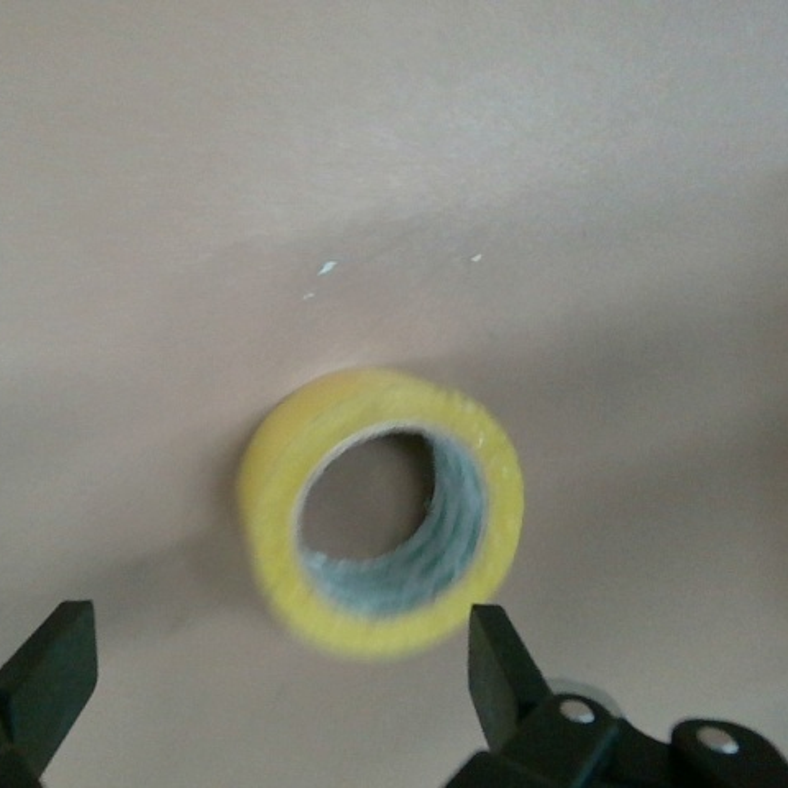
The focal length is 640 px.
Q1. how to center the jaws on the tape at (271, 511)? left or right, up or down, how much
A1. 0.7 centimeters to the left; 1.8 centimeters up

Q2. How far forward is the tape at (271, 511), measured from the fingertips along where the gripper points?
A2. about 6.1 centimeters

